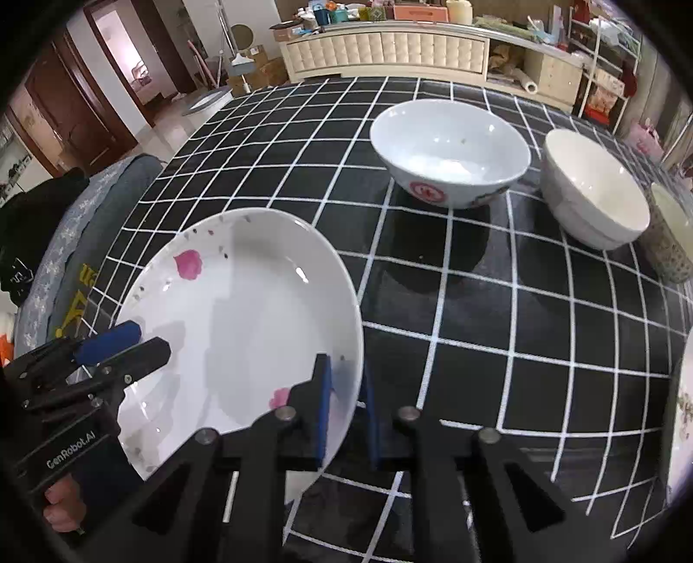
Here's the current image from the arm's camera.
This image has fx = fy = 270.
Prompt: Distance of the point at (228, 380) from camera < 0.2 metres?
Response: yep

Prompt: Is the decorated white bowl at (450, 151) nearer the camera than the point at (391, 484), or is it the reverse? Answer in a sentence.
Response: Of the decorated white bowl at (450, 151) and the point at (391, 484), the lower depth value goes to the point at (391, 484).

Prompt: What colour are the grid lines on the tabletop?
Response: The grid lines are white.

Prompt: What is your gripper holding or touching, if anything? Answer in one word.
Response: Plate

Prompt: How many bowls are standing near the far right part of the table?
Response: There are three bowls.

